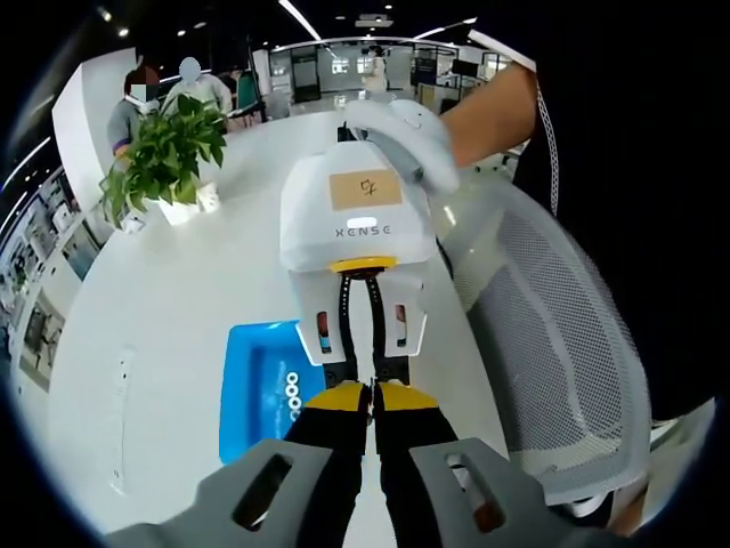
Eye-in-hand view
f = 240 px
> please estimate depth for the spot at pixel (457,79)
~338.1 centimetres
> please estimate depth for the spot at pixel (548,198)
~23.1 centimetres
> please estimate depth for the spot at pixel (215,210)
~53.3 centimetres
> please estimate depth for the spot at pixel (365,172)
~8.4 centimetres
